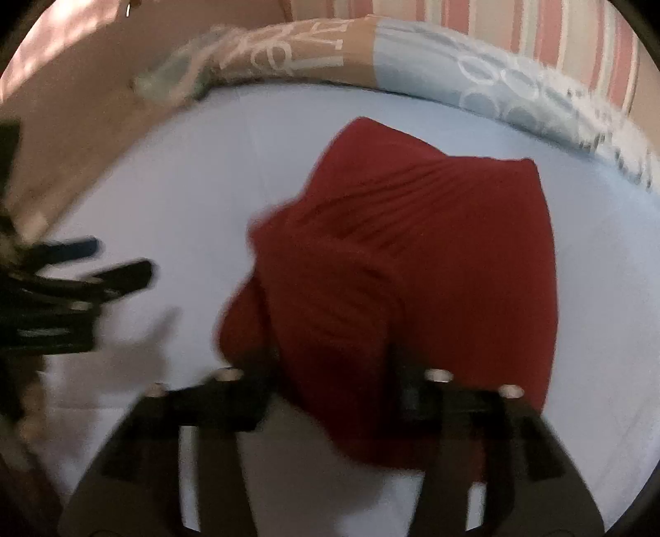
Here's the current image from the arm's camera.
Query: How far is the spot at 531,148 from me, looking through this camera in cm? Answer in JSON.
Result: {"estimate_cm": 33.0}
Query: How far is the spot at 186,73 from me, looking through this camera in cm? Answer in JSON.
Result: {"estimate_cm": 62.7}
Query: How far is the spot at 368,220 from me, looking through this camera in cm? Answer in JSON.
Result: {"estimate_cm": 13.7}
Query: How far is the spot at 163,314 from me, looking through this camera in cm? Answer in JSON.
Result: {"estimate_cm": 18.8}
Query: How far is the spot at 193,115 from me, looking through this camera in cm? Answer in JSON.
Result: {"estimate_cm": 52.4}
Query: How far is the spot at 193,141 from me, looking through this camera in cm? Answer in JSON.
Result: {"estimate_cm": 40.5}
